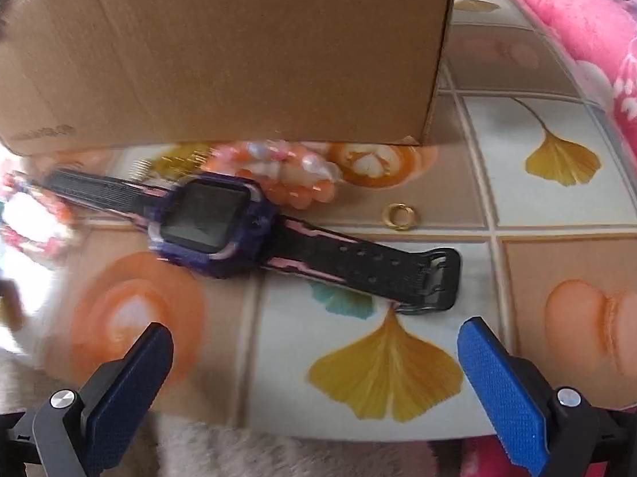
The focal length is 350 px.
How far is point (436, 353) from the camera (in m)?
0.114
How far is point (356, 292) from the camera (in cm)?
12.9
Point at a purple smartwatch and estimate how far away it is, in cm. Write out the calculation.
Position in the image: (216, 225)
Edge pixels: (242, 273), (259, 187)
Size in the image = sqrt((259 - 242)^2 + (273 - 187)^2) = 88 px
Physical size ≈ 3.4 cm
Distance = focal length * physical size / size in the image = 350 * 3.4 / 88 = 13.5 cm
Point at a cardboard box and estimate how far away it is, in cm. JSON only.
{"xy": [280, 16], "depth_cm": 11.5}
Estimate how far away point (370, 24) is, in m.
0.115
